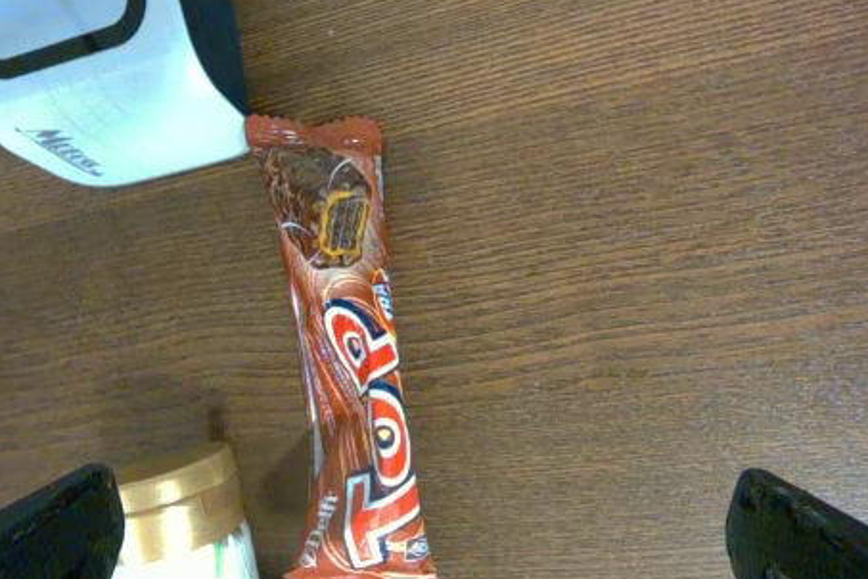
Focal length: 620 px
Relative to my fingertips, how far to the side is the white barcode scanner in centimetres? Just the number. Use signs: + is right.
-11.4
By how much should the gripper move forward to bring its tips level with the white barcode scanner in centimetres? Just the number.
15.2
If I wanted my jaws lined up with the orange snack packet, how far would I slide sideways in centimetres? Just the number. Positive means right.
-1.9
